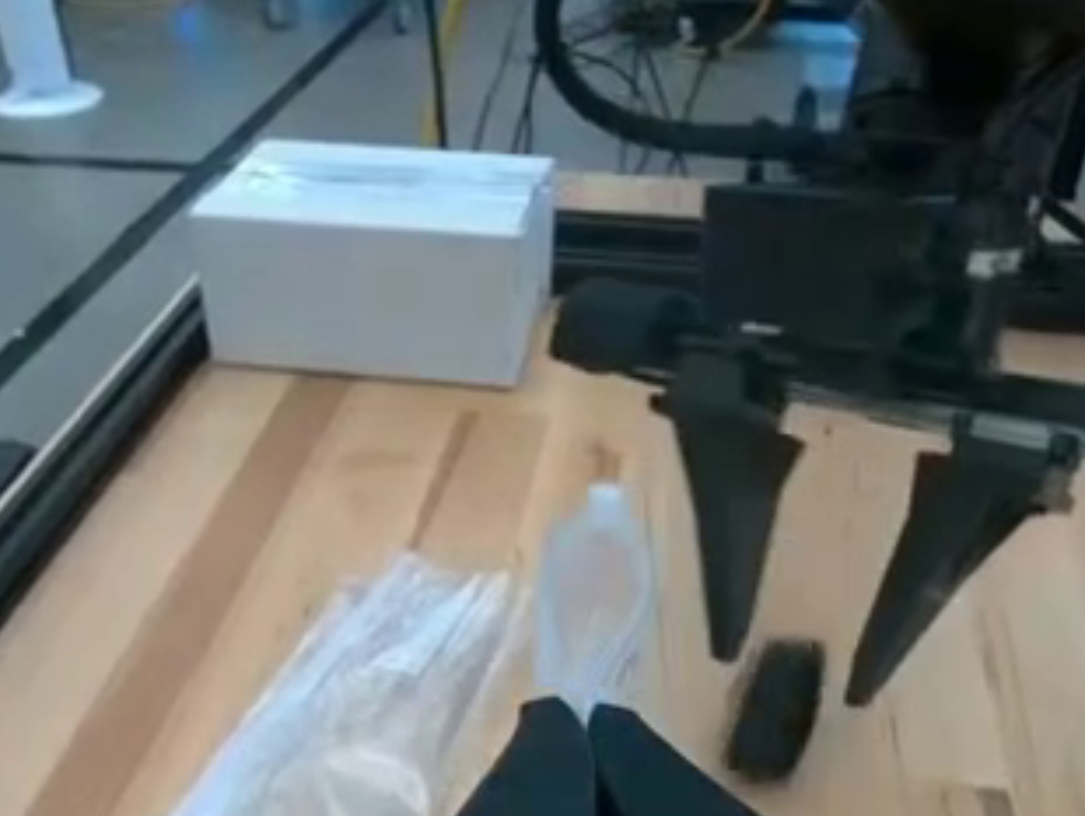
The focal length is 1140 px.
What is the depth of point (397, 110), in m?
3.162
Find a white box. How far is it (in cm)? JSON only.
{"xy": [372, 246], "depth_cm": 51.9}
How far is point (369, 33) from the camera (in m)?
3.749
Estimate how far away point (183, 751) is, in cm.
37.8
